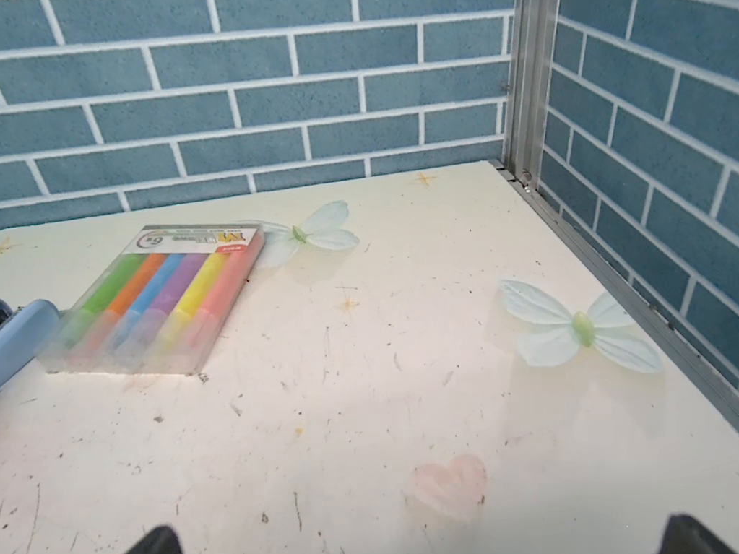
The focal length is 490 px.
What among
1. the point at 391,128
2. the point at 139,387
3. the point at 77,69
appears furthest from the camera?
the point at 391,128

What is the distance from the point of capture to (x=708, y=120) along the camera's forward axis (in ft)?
1.002

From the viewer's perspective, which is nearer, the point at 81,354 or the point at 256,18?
the point at 81,354

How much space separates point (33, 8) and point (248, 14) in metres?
0.168

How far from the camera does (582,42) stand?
0.432 metres

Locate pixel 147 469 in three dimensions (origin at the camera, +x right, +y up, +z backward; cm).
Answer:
(-11.2, -9.2, -26.5)

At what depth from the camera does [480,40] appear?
1.638 ft

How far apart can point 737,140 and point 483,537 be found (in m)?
0.269

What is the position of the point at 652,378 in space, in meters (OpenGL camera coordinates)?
(0.169, -0.056, -0.277)

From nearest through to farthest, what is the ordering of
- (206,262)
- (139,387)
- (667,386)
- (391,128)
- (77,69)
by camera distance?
(667,386) < (139,387) < (206,262) < (77,69) < (391,128)

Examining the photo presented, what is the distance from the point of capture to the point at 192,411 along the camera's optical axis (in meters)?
0.291

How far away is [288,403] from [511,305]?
163 mm

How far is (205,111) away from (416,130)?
218 mm

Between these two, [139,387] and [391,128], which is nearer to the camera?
[139,387]

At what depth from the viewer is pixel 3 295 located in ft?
1.301

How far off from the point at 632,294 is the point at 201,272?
1.147 ft

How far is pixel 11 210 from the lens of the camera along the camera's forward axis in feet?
1.680

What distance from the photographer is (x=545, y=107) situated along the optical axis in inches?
20.23

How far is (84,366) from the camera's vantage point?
12.62 inches

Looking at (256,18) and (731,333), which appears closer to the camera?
(731,333)

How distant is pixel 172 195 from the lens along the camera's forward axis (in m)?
0.532

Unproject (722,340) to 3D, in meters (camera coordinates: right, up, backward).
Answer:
(0.252, -0.042, -0.326)

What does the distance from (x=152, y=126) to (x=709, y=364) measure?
0.522m
